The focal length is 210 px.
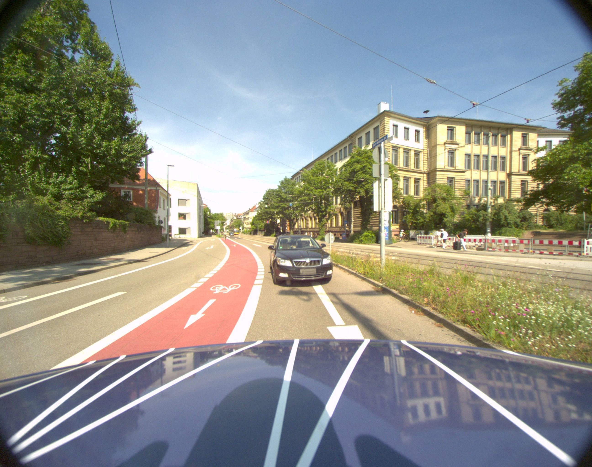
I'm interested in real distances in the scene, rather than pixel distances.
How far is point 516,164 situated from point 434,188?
2152 cm

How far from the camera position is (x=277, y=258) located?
6.31 metres

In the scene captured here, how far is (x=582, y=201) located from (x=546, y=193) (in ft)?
17.5

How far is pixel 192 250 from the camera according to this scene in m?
20.2

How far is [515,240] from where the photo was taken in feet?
58.3

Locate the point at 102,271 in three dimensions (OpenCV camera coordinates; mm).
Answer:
(-9099, 1670, 9738)

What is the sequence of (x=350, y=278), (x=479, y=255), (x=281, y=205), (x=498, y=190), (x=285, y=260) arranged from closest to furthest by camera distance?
(x=285, y=260) < (x=350, y=278) < (x=479, y=255) < (x=498, y=190) < (x=281, y=205)

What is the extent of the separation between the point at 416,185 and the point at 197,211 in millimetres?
48359

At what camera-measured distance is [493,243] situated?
16566 mm

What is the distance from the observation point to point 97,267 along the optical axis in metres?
10.4

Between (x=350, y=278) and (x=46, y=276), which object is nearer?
(x=350, y=278)

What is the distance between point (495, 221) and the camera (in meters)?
21.0

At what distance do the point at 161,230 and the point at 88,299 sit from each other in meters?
26.2

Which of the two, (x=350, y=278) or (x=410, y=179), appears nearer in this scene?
(x=350, y=278)

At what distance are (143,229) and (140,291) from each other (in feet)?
61.7

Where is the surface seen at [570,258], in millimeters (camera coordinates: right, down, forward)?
(16714, 1398, 12728)

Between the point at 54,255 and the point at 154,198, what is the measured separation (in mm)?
21201

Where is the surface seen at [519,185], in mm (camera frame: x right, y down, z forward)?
(38297, -8725, 35851)

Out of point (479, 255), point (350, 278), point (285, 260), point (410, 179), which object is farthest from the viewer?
point (410, 179)

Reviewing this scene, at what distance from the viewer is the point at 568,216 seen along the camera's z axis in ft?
110

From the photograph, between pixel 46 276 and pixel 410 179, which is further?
pixel 410 179

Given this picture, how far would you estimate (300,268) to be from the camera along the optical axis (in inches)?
221

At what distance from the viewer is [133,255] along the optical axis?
1550cm
